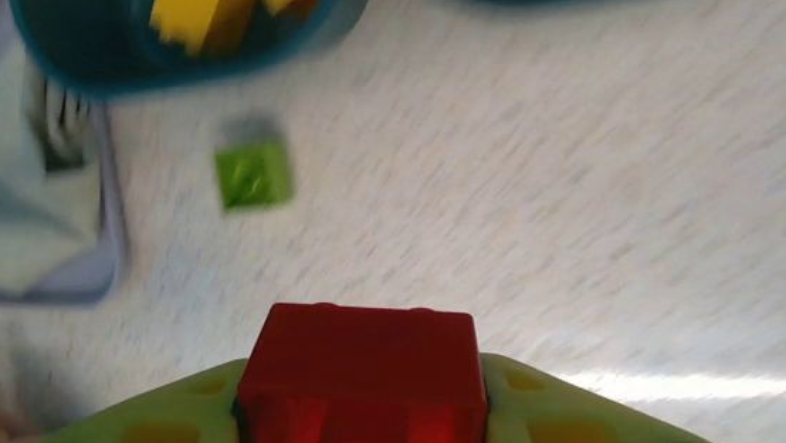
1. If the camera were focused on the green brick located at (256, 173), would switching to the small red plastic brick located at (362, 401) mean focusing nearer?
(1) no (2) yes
(2) yes
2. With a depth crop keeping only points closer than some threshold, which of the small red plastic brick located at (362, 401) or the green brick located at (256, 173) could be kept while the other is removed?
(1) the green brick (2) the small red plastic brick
(2) the small red plastic brick
